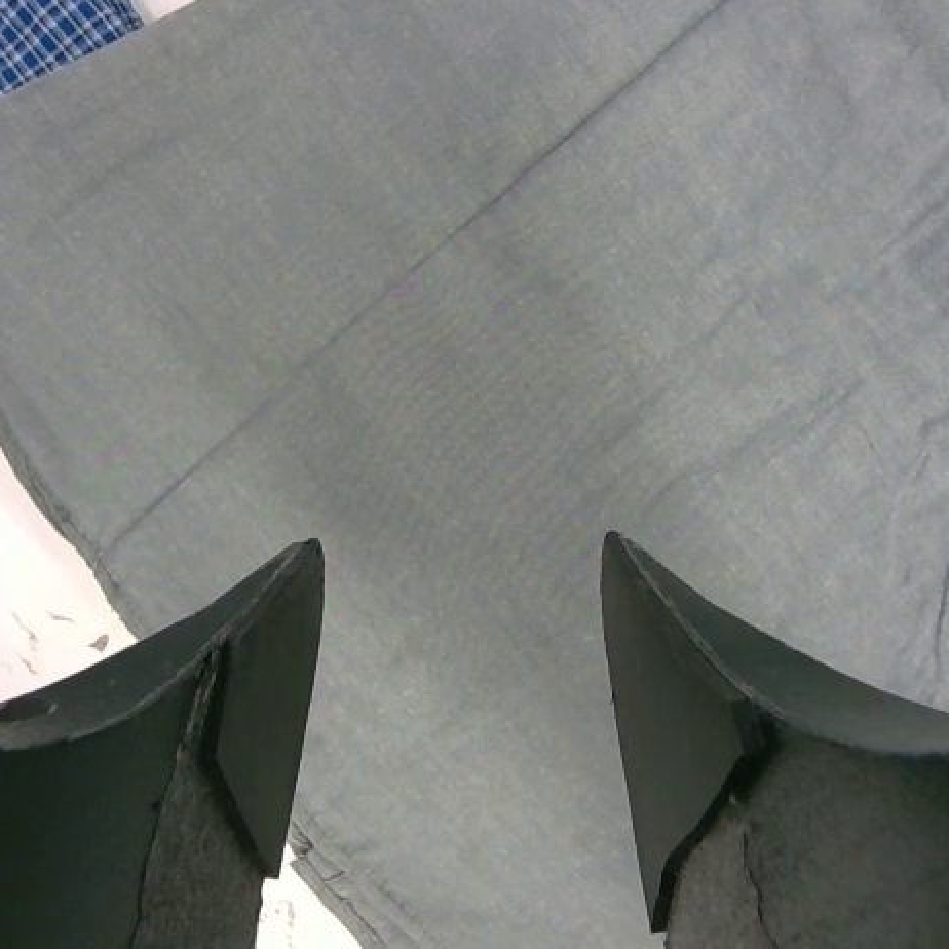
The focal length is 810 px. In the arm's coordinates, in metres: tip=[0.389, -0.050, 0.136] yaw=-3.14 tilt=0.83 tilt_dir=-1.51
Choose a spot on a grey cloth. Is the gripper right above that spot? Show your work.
Grey cloth: pixel (448, 272)
Where the gripper would land: (485, 494)
Offset right in the image ≈ -0.012 m
Offset up in the image ≈ 0.073 m
Image right, in the arm's axes = (cos(yaw), sin(yaw)) = (cos(-3.14), sin(-3.14)) = (-1.000, -0.002)
Image up, in the arm's axes = (-sin(yaw), cos(yaw)) = (0.002, -1.000)
Move = offset right × image right + offset up × image up = -0.012 × (-1.000, -0.002) + 0.073 × (0.002, -1.000) = (0.012, -0.073) m
New position = tip + move = (0.389, -0.050) + (0.012, -0.073) = (0.401, -0.123) m
Distance to move = √(0.012² + (-0.073)²) = 0.074 m
Lined up (within 0.02 m)? 0.074 ≥ 0.02, so no
